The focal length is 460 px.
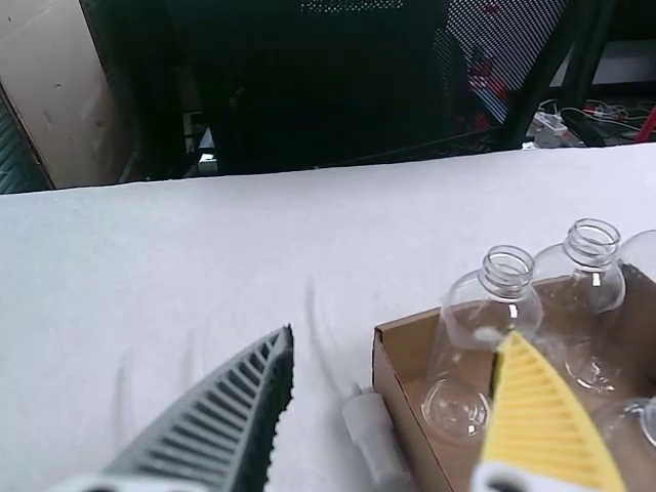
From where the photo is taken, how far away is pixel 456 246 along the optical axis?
39.6cm

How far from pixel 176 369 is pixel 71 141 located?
2.795 ft

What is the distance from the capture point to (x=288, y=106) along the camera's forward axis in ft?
1.954

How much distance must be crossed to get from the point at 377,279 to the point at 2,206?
385 millimetres

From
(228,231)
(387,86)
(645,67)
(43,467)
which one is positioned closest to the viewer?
(43,467)

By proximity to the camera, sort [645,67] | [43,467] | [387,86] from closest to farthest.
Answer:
[43,467], [387,86], [645,67]

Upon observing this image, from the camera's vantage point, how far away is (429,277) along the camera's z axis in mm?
370

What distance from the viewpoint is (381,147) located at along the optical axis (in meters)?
0.648

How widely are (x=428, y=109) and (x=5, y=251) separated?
19.64 inches

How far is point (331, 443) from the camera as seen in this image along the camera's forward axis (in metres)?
0.272

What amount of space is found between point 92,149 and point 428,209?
89.5cm

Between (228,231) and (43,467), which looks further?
(228,231)

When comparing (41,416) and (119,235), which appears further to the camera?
(119,235)

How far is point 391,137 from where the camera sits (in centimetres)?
64.0

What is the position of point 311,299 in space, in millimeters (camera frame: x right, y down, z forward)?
(-15, 41, 357)

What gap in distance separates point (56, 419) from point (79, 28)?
0.966 meters

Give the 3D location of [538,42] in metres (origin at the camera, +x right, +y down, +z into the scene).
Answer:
(0.251, -0.246, 0.558)

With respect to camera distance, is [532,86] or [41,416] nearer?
[41,416]

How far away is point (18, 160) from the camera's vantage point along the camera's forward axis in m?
0.857

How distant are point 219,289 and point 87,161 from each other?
0.832m

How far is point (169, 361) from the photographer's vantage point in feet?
1.053

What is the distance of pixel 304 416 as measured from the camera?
0.939 feet

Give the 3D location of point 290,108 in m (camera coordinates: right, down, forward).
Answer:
(-0.051, -0.180, 0.598)
